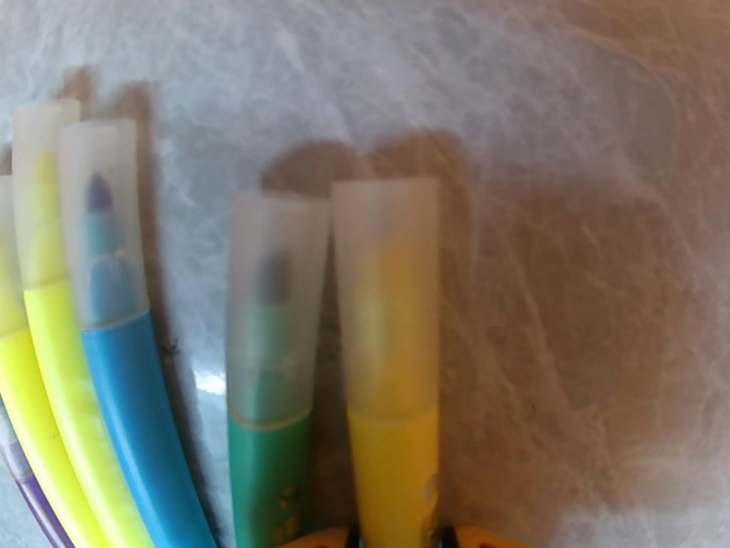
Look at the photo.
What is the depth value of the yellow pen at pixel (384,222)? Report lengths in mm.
62 mm
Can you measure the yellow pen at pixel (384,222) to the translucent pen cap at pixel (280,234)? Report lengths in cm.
1.8 cm
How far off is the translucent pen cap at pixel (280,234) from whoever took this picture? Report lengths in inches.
2.7 in
